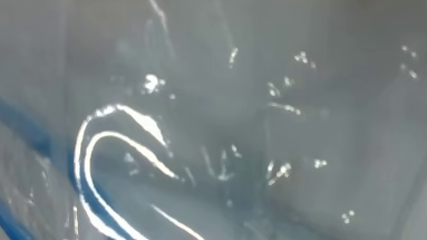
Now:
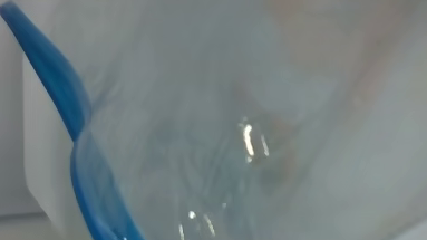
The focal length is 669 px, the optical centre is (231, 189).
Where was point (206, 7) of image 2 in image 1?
out of view
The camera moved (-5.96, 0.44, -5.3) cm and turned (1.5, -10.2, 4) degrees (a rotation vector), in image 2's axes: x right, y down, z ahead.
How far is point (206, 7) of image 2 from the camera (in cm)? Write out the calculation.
Same point in image 1: out of view, so can't triangulate
Depth: about 42.0 cm
